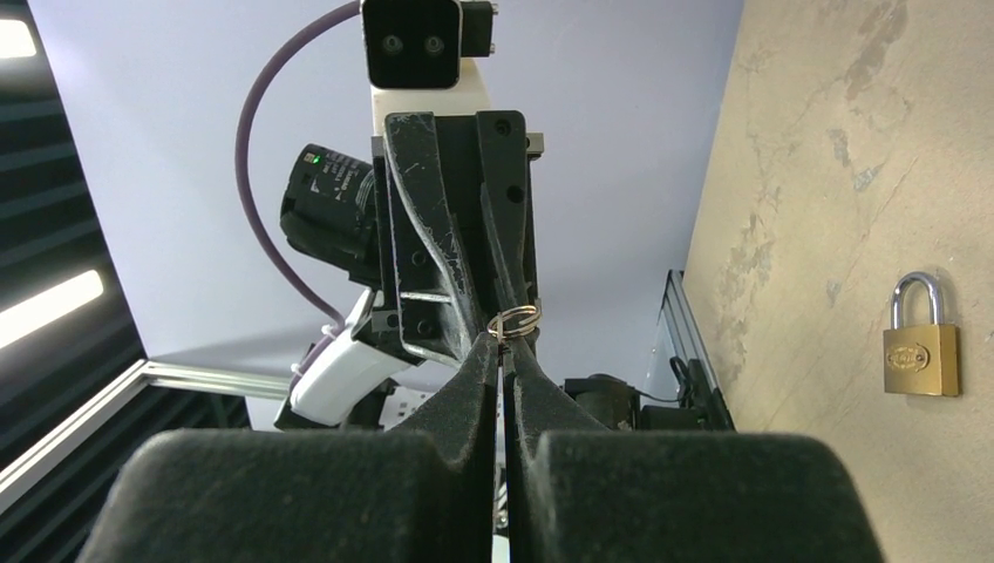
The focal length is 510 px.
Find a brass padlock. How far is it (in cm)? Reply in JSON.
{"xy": [919, 346], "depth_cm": 22.5}
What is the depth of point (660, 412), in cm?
50.9
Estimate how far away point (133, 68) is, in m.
0.695
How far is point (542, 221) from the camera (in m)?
0.729
